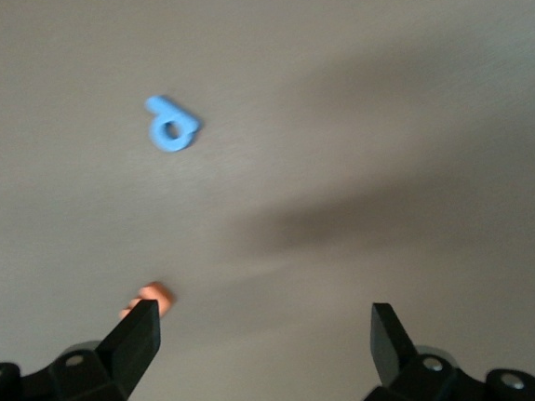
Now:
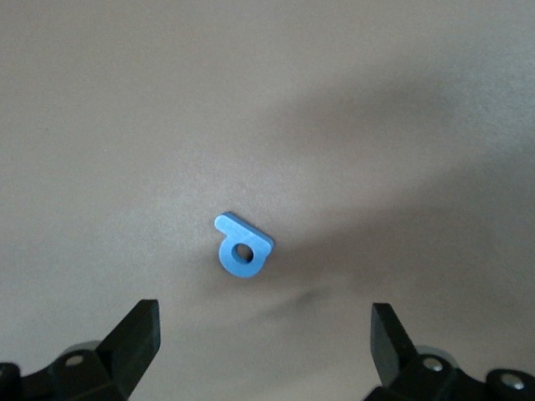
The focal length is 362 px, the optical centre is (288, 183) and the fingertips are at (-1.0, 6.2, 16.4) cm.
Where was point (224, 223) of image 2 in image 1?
[156, 104]
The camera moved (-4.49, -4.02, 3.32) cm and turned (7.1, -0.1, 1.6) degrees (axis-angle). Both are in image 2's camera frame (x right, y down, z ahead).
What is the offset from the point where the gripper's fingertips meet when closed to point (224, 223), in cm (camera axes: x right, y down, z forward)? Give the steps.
Same point in image 1: (156, 104)
Lens distortion: small
Corrected for the turn = (156, 104) rotated by (-7.1, 0.1, -1.6) degrees = (158, 154)
Disparity in y = 154 − 223 = -69 px
Pixels from centre = 154 − 183 = -29 px
Depth = (focal length × move down − pixels from centre × move ahead) / disparity = (362 × (-4.02) − (-29) × 3.32) / (-69) = (-1455.24 − (-96.28)) / (-69) = -1358.96 / (-69) = 19.7 cm
Right of the camera = (x − centre x) × depth / focal length = (224 − 288) × 19.7 / 362 = -3.5 cm
Down from the camera = (y − centre y) × depth / focal length = (223 − 183) × 19.7 / 362 = 2.2 cm
Offset = (right, down, depth) − fingertips = (-3.5, 2.2, 19.7) − (-1.0, 6.2, 16.4) = (-2.5, -4.0, 3.3) cm
If I closed now, would that point be between the fingertips? no
